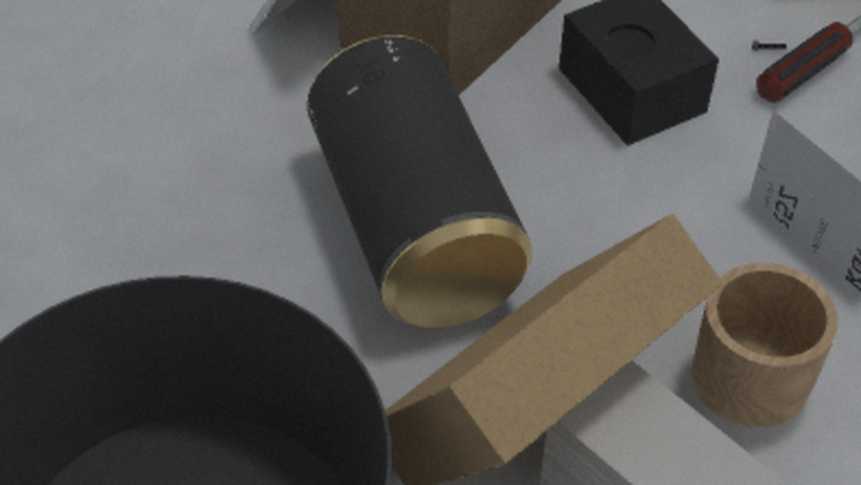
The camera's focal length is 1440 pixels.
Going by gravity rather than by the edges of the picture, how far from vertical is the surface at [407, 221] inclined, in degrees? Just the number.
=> 56
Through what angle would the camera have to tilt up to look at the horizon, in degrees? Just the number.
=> 50
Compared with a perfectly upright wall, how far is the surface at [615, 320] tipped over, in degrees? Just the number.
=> 59
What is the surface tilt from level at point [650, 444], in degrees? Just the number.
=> 0
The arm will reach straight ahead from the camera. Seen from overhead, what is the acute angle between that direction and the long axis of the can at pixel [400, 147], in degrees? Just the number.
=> 19
